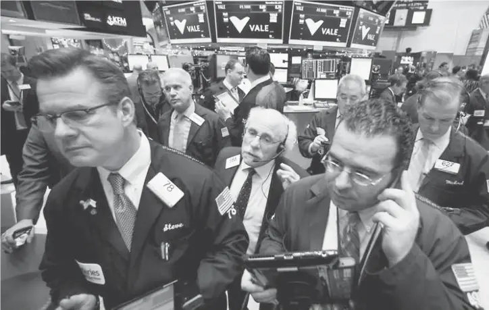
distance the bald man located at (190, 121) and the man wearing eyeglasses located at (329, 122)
0.88 metres
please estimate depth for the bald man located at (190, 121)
2.06 metres
